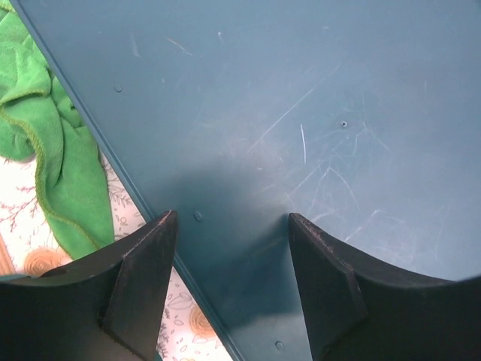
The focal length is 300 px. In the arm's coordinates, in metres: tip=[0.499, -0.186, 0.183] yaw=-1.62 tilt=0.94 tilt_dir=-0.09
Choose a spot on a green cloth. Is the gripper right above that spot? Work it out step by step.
Green cloth: at (40, 122)
Going straight down, the gripper lands at: (231, 218)
Offset right in the picture ≈ -0.162 m
Offset up in the picture ≈ 0.077 m
Picture right, in the arm's axes = (cos(yaw), sin(yaw)) = (cos(-1.62), sin(-1.62)) = (-0.049, -0.999)
Picture up, in the arm's axes = (-sin(yaw), cos(yaw)) = (0.999, -0.049)
Move = offset right · picture right + offset up · picture up = -0.162 · (-0.049, -0.999) + 0.077 · (0.999, -0.049) = (0.085, 0.158) m
Goal = tip + move = (0.499, -0.186) + (0.085, 0.158) = (0.584, -0.028) m
Length of the move = √(0.085² + 0.158²) = 0.179 m
Lined up (within 0.02 m)? 0.179 ≥ 0.02, so no
